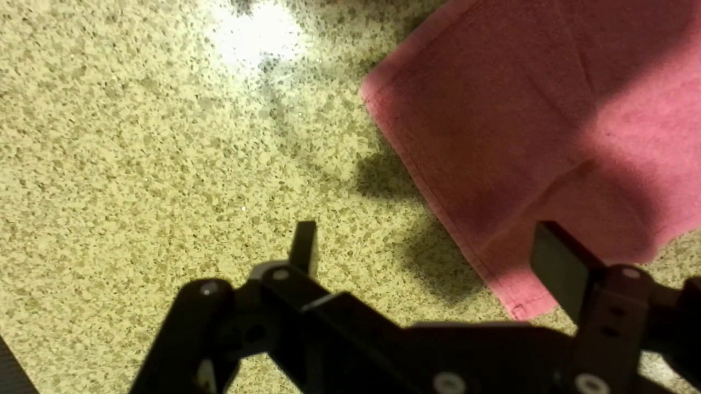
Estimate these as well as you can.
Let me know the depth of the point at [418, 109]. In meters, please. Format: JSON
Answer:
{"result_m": 0.291}
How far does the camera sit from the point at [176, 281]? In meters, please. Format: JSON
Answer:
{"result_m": 0.345}
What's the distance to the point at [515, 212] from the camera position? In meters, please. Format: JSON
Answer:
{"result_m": 0.323}
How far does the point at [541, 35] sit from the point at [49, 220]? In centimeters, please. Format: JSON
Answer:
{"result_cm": 40.0}
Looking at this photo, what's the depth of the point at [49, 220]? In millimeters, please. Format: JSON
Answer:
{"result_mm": 323}
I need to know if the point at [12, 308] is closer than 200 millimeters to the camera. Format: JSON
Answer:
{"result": false}
